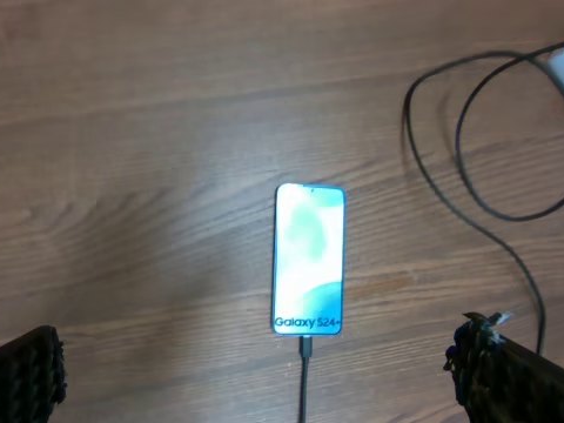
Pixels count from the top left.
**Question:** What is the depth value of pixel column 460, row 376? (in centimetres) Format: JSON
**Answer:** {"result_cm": 9.8}

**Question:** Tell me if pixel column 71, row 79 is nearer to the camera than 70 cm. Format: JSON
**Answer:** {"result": true}

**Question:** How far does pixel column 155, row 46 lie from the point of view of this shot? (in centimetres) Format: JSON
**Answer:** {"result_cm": 39.6}

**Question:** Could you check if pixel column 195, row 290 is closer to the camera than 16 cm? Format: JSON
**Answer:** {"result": false}

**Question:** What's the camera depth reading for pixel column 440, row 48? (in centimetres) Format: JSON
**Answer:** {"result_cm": 47.0}

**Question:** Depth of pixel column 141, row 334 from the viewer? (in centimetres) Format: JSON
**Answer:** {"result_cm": 37.5}

